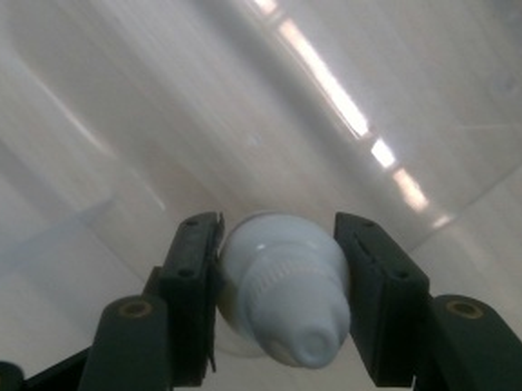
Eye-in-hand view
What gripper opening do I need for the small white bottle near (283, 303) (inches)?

1.0 in

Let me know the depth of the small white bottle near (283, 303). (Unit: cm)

7.2 cm

